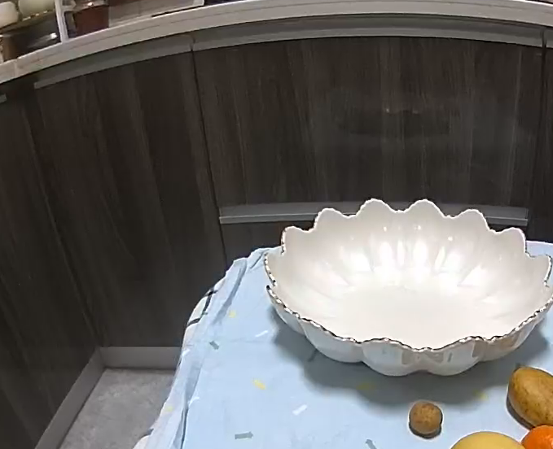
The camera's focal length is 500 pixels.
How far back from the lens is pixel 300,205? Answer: 93.0 cm
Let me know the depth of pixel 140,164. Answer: 95.0 cm
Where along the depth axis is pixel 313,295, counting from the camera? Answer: 51.2 cm
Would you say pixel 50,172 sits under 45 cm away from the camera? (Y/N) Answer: N
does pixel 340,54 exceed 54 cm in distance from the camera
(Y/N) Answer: Y
